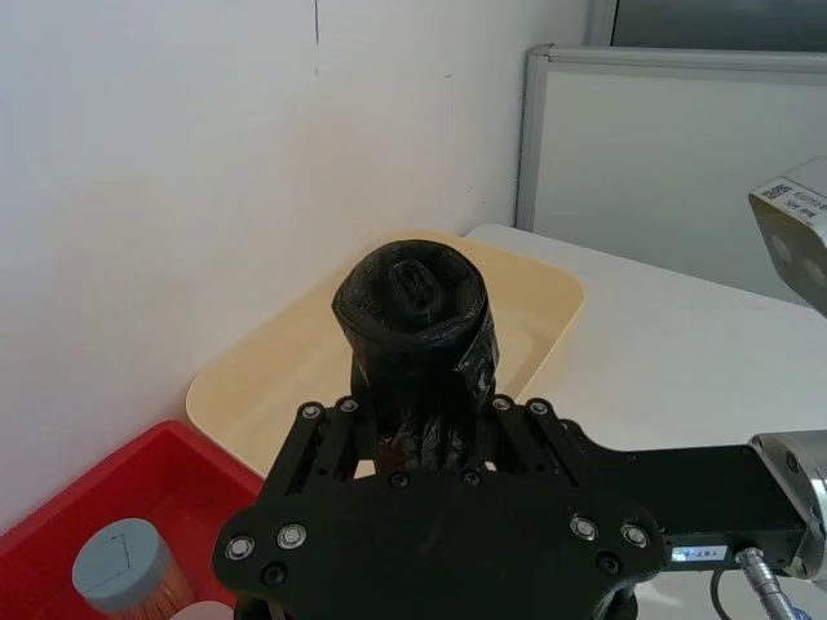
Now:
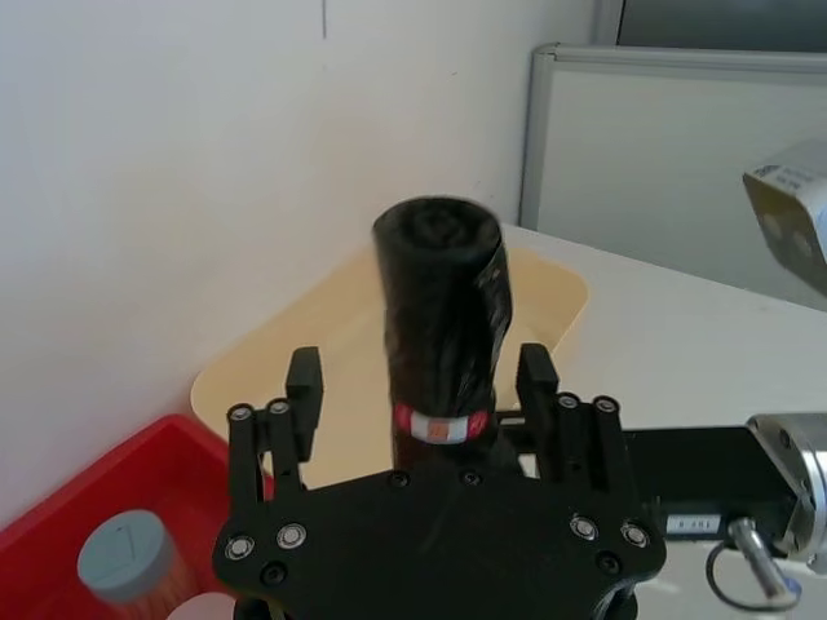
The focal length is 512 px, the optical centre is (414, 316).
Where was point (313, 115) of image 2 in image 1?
[306, 119]
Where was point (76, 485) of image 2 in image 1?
[71, 493]
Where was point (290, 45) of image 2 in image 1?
[282, 50]
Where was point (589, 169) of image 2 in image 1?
[584, 170]
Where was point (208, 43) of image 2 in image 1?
[200, 48]
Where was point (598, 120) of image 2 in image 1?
[593, 121]
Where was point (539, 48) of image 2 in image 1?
[533, 49]
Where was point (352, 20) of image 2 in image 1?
[344, 23]
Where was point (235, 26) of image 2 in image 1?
[227, 31]
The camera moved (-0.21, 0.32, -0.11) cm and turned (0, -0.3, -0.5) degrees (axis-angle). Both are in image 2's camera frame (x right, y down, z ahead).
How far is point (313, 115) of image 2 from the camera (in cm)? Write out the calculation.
In image 1: (306, 119)
Lens distortion: small
Corrected for the turn = (306, 119) rotated by (0, 0.3, 0.5) degrees = (311, 118)
Shift in y = 118 - 115 = 3 px, too small to triangulate
Estimated depth: about 46.3 cm
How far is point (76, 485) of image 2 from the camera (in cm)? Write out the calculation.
In image 1: (71, 493)
Lens distortion: small
Corrected for the turn = (71, 493) rotated by (0, 0.3, 0.5) degrees = (73, 489)
Shift in y = 489 - 485 = 4 px, too small to triangulate
Estimated depth: about 37.2 cm
